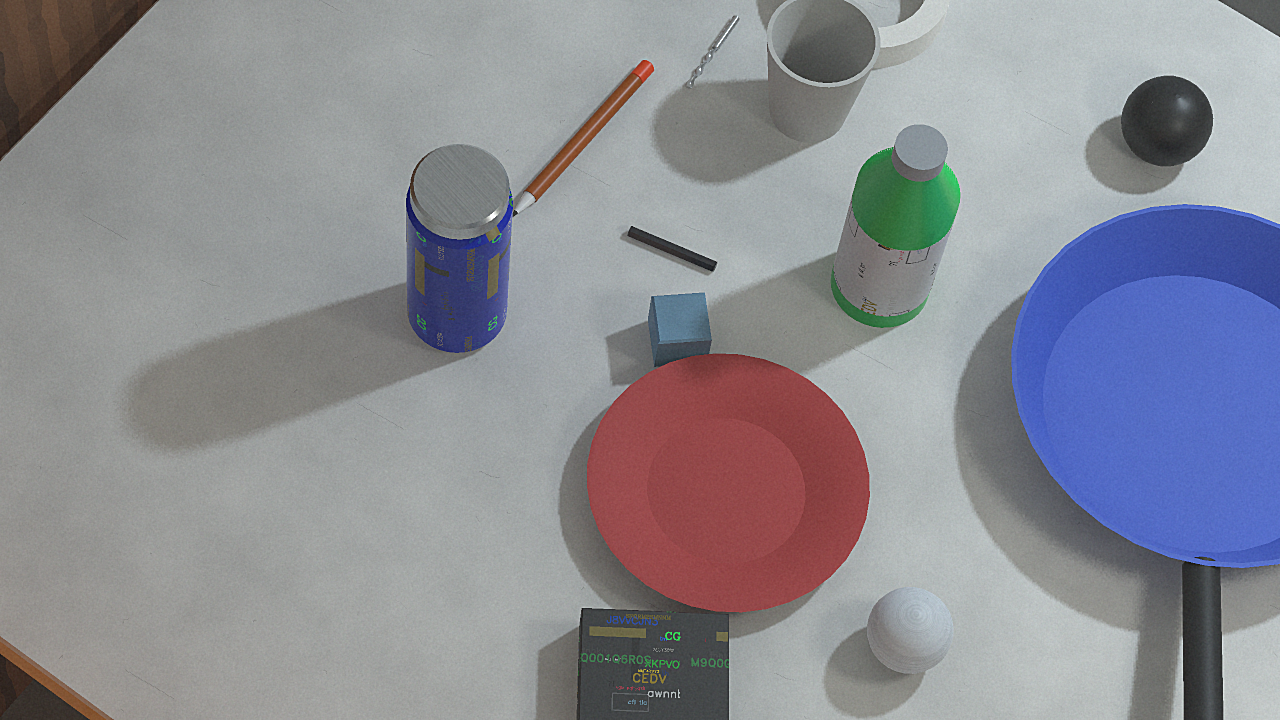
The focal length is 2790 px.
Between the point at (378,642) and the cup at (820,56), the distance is 0.47 m.
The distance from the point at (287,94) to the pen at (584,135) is 0.19 m.
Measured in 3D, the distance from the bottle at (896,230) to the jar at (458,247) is 0.25 m.
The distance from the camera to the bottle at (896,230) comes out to 1.60 m.
